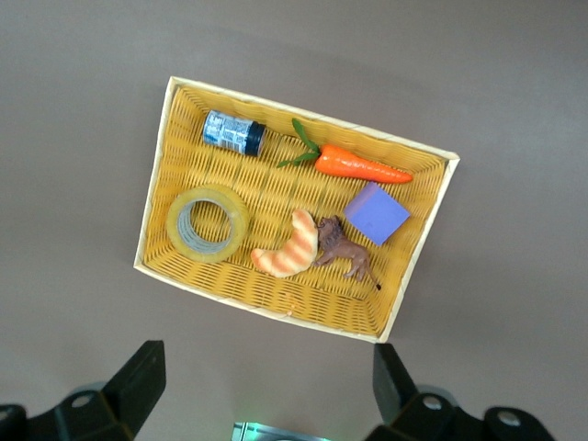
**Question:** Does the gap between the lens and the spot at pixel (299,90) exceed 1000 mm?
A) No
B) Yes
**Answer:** A

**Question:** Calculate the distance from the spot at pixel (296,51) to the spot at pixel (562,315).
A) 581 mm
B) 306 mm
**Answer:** A

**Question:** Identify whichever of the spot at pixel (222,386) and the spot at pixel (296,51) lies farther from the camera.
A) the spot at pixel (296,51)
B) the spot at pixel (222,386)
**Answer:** B

